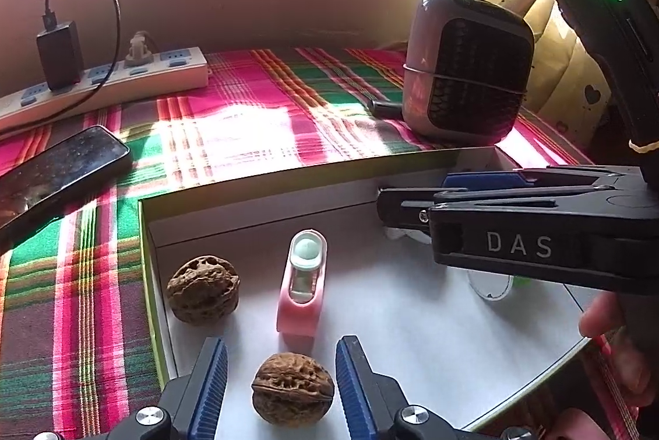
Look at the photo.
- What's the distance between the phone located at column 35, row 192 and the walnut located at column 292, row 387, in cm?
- My estimate is 21.4cm.
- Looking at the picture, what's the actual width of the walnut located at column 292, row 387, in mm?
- Close to 30mm.
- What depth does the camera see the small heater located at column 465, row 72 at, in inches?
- It's 9.1in away.
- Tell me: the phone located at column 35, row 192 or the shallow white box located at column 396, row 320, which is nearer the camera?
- The shallow white box, it seems.
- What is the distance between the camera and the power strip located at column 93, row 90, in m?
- Looks like 0.292m.
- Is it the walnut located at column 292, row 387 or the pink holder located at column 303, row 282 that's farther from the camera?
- The pink holder lies farther out.
